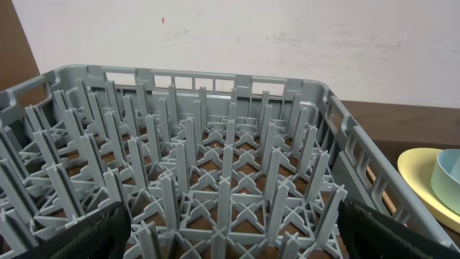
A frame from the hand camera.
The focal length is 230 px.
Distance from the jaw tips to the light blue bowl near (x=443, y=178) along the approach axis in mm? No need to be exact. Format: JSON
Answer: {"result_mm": 174}
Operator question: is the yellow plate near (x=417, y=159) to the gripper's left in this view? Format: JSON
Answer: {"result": false}
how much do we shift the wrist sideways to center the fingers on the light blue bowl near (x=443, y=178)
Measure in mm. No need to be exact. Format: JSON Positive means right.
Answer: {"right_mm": 277}
